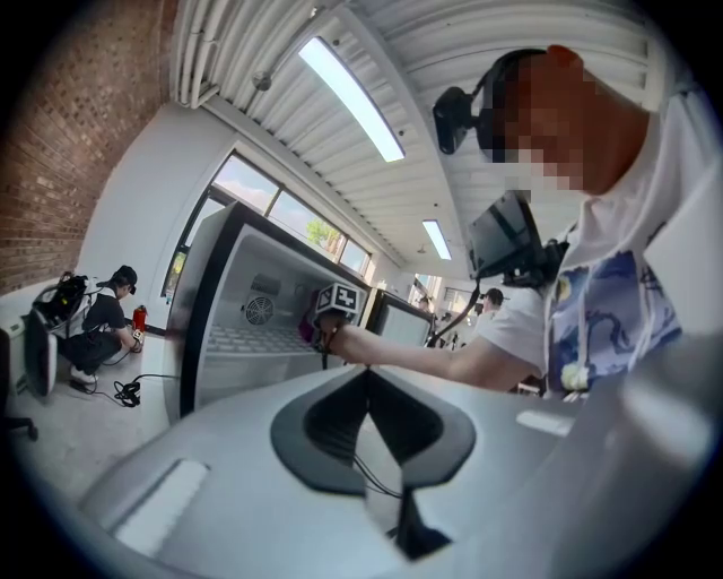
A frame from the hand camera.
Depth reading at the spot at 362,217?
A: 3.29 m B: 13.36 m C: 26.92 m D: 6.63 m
A
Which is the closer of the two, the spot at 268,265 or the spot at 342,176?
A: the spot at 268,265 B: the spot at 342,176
A
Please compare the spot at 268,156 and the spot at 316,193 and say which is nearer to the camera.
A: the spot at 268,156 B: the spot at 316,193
A
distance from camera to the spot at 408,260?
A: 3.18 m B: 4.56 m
B
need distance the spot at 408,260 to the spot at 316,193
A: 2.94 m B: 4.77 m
A
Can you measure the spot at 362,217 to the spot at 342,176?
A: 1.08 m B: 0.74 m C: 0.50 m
A
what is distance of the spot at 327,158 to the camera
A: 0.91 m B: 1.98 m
B
